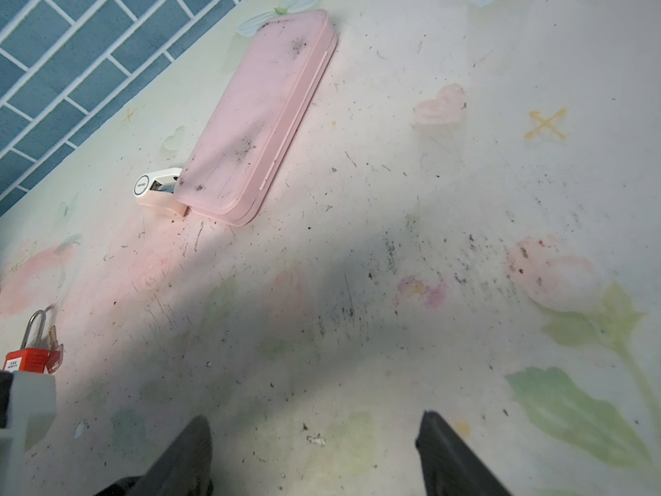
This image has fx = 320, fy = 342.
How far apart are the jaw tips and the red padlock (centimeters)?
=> 36.8
